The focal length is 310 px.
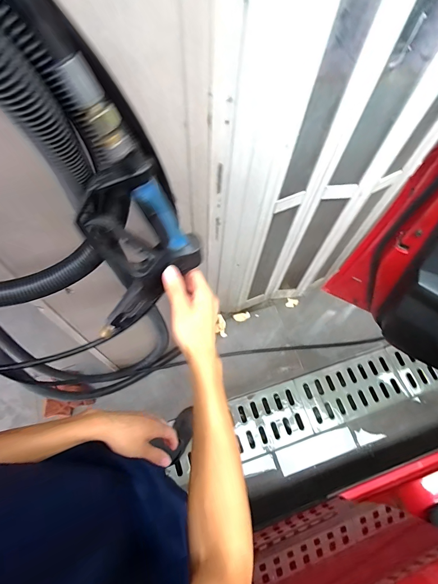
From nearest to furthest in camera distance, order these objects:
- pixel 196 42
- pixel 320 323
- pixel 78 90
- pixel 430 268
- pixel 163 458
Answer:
pixel 78 90, pixel 196 42, pixel 163 458, pixel 430 268, pixel 320 323

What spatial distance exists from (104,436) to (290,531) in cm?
65.8

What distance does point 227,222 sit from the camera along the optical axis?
945 mm

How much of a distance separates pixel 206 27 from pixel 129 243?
27.4cm

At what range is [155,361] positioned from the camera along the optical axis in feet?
4.67

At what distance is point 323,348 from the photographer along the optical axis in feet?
5.29

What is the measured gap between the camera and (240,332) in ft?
5.32

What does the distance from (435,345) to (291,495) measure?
2.676 feet

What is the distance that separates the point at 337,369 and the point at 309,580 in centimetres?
98.0

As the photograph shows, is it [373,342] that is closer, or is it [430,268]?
[430,268]

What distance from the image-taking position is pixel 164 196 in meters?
0.37

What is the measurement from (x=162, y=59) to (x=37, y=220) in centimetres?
33.4

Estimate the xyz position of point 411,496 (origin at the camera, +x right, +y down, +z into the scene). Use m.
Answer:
(0.622, 0.662, 1.018)

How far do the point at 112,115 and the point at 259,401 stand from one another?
141.3cm

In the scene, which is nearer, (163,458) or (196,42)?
(196,42)

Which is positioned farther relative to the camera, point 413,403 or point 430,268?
point 413,403

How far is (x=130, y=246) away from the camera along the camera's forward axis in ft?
1.37

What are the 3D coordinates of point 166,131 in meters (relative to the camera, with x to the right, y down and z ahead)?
(-0.081, -0.247, 0.486)

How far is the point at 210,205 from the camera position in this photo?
0.66m

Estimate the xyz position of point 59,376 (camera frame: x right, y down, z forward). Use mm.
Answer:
(-681, 362, 1346)

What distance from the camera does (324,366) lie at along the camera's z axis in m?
1.55

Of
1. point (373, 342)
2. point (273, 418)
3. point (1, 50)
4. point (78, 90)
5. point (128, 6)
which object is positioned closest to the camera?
point (1, 50)

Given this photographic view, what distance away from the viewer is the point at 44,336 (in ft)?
4.99
